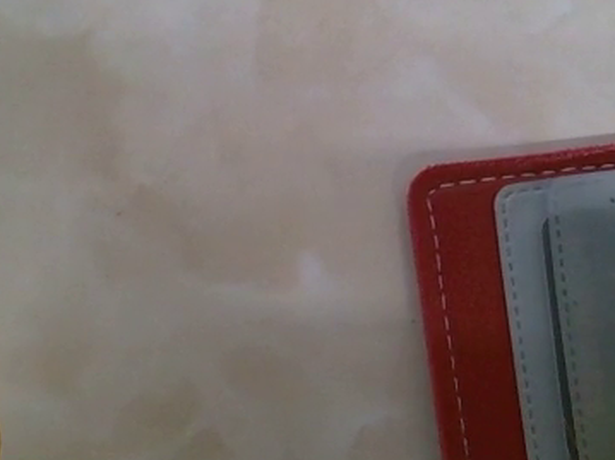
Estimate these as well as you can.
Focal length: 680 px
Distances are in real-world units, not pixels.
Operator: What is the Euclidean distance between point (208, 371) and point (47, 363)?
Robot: 1 inch
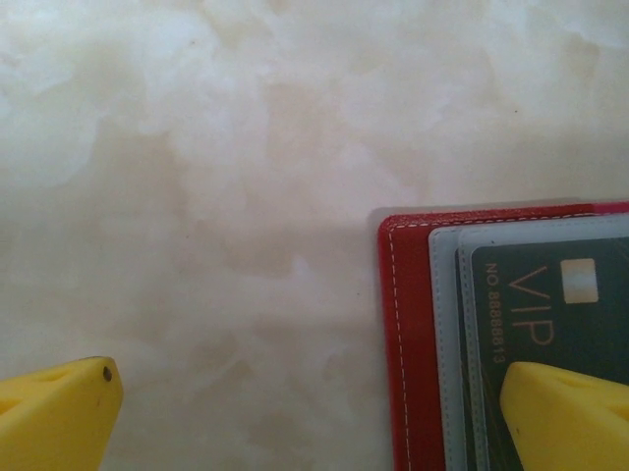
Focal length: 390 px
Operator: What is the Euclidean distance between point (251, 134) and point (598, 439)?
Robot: 4 inches
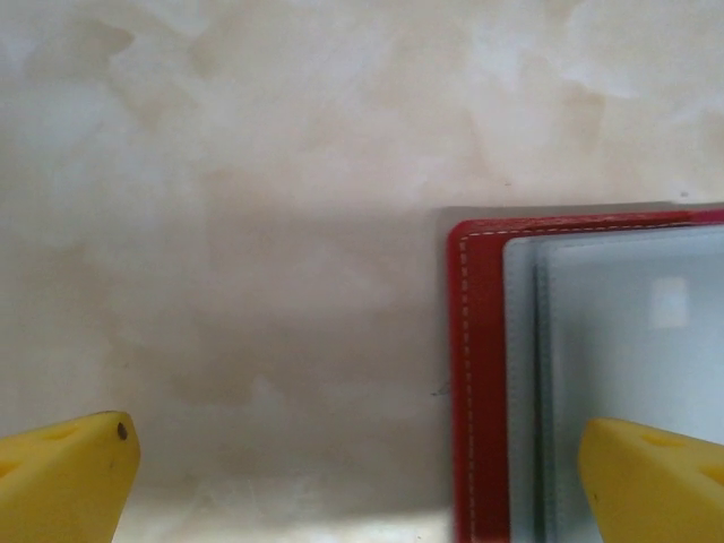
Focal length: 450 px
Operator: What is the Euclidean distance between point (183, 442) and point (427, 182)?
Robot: 3 inches
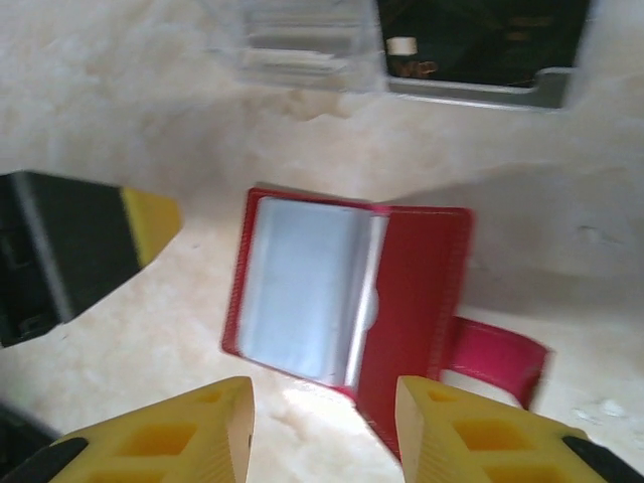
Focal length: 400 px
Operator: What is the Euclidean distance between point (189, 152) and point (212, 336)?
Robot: 5 inches
